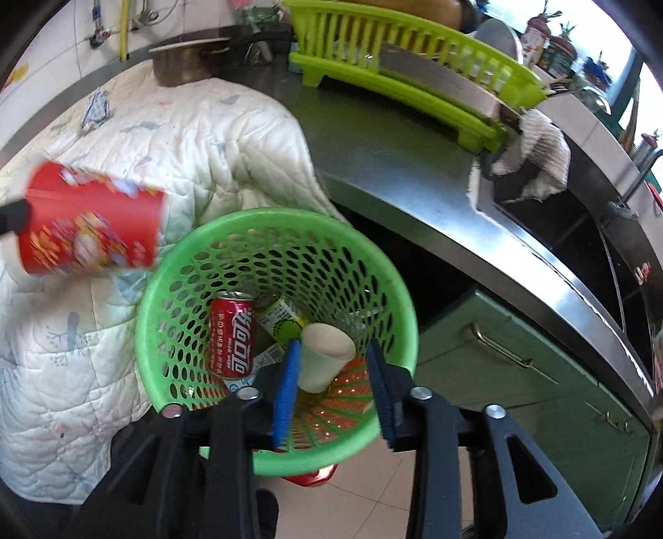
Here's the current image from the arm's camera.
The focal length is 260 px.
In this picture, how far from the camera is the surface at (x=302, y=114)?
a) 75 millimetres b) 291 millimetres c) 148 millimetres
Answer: b
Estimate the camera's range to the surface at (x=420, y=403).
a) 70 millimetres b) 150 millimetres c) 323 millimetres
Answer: a
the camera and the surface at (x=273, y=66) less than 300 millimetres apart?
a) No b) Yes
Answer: a
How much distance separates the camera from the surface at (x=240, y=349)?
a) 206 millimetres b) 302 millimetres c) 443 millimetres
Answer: b
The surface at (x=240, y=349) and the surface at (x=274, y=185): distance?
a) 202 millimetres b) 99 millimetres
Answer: a
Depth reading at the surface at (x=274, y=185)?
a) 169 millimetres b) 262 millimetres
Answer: b
